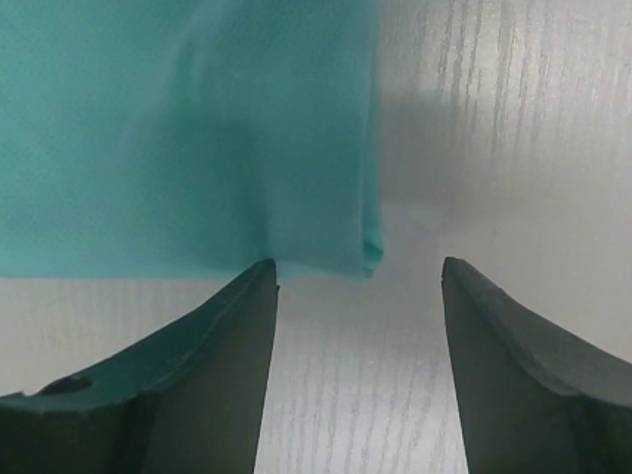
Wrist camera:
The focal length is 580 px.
If the end effector travels 8 centimetres straight along where it's pointed, does it stop short of the teal cloth located at [133, 24]?
Answer: no
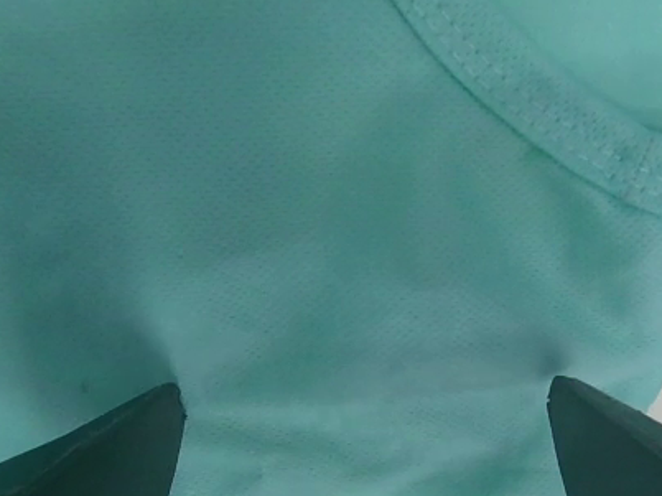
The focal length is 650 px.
If the end effector travels 1 centimetre straight along where it's pointed, does it stop short of the teal t-shirt located at [358, 177]?
Answer: yes
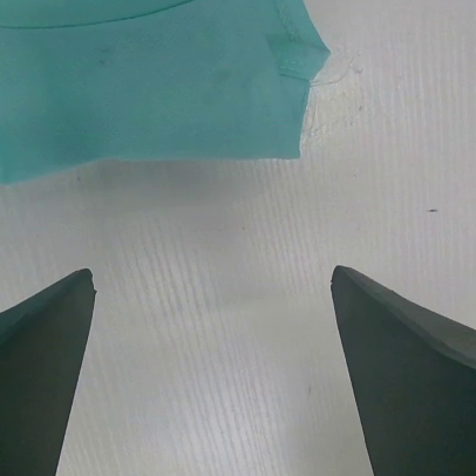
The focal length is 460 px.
If the end effector travels 4 centimetres straight along where it's pointed, does it stop short of the cloth located at [5, 59]?
Answer: yes
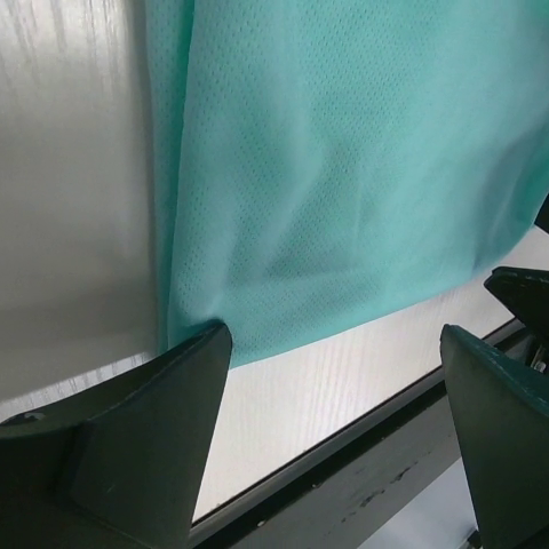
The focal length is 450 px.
If the end effector travels 8.3 centimetres straight along where it's pointed, does it stop short of the teal cloth located at [358, 151]?
Answer: no
